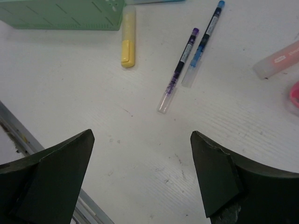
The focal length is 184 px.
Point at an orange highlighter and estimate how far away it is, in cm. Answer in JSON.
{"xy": [275, 60], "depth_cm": 22.9}
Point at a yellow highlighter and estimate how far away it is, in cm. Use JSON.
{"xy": [127, 40], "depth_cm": 31.8}
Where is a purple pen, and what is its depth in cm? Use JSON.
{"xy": [180, 70], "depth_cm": 28.1}
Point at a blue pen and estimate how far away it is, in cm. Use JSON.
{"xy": [204, 44], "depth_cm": 27.4}
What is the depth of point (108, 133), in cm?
31.6
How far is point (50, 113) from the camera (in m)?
0.376
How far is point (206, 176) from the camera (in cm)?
11.2
